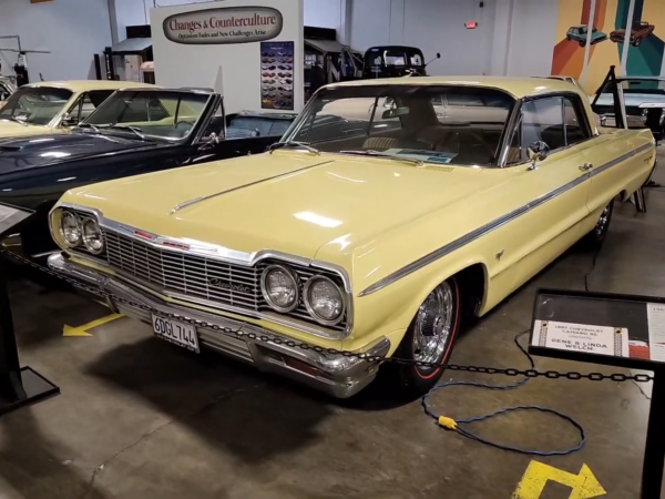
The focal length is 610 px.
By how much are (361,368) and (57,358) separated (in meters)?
2.10

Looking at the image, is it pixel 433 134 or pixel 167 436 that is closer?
pixel 167 436

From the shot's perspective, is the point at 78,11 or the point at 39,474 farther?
the point at 78,11

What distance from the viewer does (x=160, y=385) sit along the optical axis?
3.18 metres

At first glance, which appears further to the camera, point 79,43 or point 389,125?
point 79,43

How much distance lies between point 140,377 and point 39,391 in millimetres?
508

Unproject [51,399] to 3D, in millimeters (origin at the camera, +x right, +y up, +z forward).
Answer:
(-1438, -769, 3029)

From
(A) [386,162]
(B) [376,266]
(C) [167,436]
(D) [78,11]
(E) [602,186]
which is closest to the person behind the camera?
(B) [376,266]

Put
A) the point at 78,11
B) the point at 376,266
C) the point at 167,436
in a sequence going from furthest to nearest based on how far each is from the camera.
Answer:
the point at 78,11, the point at 167,436, the point at 376,266

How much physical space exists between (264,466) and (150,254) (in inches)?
41.5

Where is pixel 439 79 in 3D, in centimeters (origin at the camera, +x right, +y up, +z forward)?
(70, 111, 400)

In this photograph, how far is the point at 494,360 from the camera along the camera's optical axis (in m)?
3.52

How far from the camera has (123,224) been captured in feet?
9.16

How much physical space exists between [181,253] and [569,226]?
2.68 metres

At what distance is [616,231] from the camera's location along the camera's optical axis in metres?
6.35

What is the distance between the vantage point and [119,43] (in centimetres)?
1980

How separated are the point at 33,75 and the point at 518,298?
60.1ft

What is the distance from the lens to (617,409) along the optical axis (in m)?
3.07

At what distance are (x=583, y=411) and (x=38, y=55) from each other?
19295 millimetres

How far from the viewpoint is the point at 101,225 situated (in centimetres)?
289

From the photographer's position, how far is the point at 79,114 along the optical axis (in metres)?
6.40

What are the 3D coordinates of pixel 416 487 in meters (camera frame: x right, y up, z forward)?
(0.33, -0.95, 2.45)

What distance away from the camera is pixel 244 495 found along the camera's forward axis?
7.76ft
